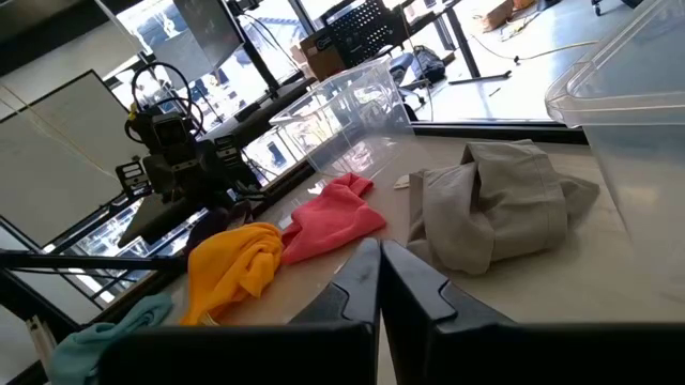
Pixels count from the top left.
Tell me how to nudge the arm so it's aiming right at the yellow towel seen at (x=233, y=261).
0.173 meters to the left, 0.203 meters down
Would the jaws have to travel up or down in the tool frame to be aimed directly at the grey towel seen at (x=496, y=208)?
down
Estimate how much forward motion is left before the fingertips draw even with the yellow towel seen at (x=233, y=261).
0.327 meters
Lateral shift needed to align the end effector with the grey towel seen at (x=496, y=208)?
0.120 meters to the right
